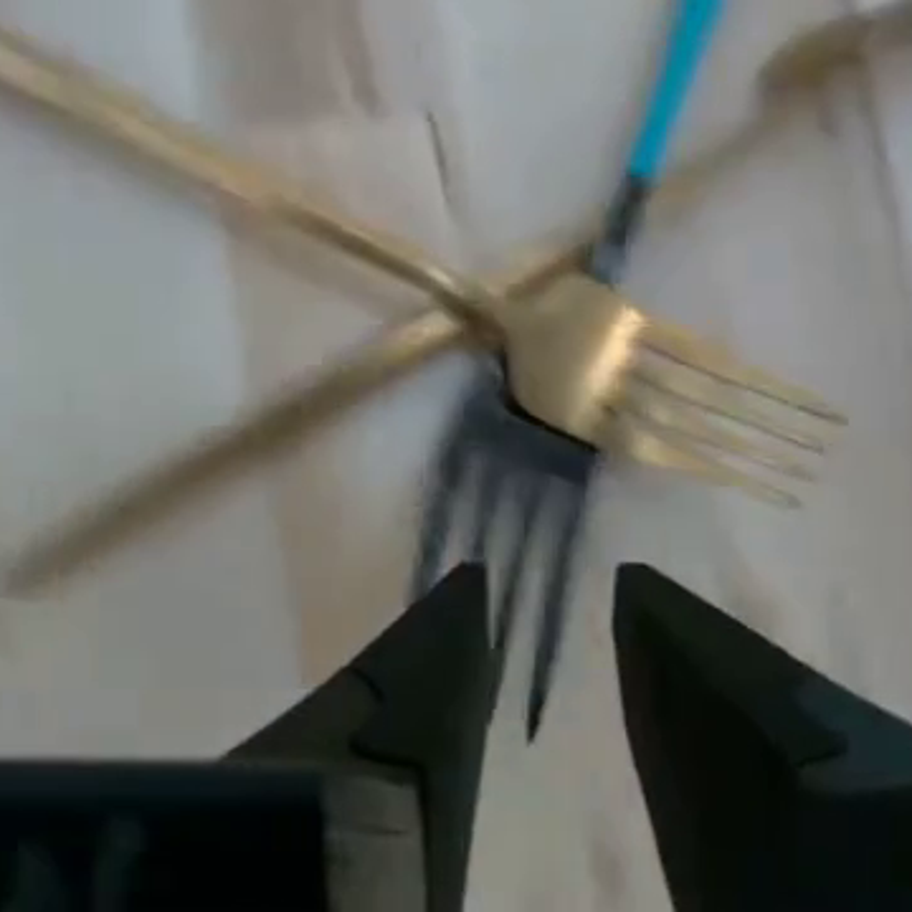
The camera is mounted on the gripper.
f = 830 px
### Which of the two, the turquoise handle seen at (677, 74) or the gold fork seen at (670, 393), is closer to the fingers of the gripper?
The gold fork.

